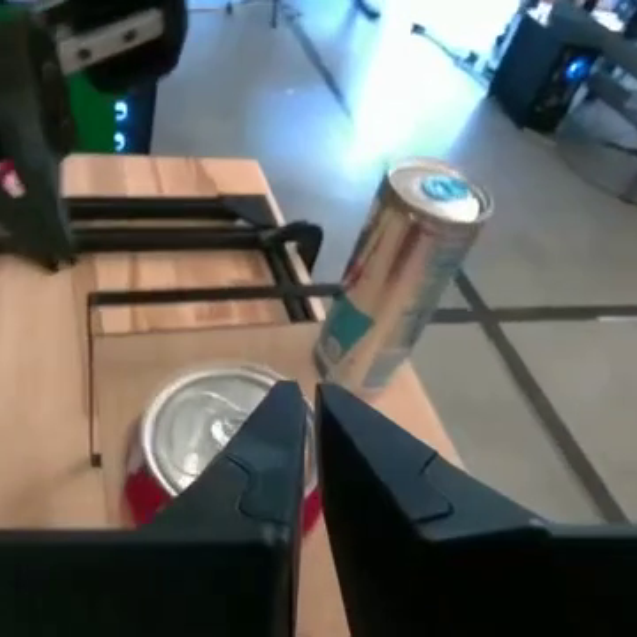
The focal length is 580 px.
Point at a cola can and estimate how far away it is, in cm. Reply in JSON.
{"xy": [432, 209], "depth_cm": 26.0}
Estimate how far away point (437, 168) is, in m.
0.278
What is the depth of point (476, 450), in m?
1.586
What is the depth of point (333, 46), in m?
3.568
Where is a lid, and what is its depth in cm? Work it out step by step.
Position in the image: (200, 409)
Edge pixels: (151, 467), (235, 367)
Size in pixels = √((235 - 151)² + (467 - 367)²) = 131 px
Physical size ≈ 4.2 cm
Distance = focal length · physical size / size in pixels = 580 · 4.2 / 131 = 18.6 cm
